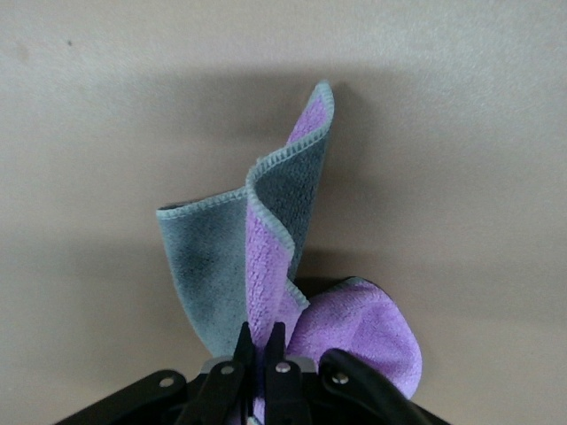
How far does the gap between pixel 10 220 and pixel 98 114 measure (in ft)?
0.375

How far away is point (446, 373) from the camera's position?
0.214 meters

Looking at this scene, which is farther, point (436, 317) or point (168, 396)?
point (436, 317)

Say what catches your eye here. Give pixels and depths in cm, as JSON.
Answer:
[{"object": "towel", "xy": [266, 256], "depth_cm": 13.5}]

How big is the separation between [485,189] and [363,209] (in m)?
0.062

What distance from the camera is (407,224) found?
0.187 metres

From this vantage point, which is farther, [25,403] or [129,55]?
[25,403]

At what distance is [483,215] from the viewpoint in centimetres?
17.8

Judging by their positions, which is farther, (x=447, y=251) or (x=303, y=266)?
(x=303, y=266)

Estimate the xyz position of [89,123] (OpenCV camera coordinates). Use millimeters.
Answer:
(-118, -54, 205)

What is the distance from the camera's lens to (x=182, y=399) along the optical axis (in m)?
0.108

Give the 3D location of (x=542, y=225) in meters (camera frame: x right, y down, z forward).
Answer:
(0.131, 0.006, 0.174)

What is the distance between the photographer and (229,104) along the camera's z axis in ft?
0.605

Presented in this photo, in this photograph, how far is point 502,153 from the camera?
16.6cm

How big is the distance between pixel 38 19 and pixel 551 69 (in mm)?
262

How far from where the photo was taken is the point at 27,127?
0.214 m

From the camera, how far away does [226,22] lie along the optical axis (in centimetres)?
17.1

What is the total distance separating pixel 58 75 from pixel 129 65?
48 mm
